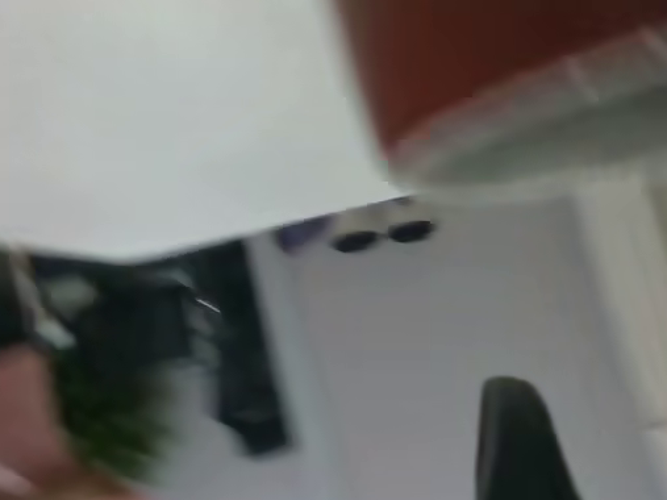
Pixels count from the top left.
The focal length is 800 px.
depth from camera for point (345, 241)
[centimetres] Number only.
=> 145.8
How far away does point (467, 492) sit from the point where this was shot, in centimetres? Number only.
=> 142.6
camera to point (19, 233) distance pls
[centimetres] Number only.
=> 52.4
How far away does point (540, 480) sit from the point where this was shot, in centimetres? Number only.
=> 9.4
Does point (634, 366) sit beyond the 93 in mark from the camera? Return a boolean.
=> False
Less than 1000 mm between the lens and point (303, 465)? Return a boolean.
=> False
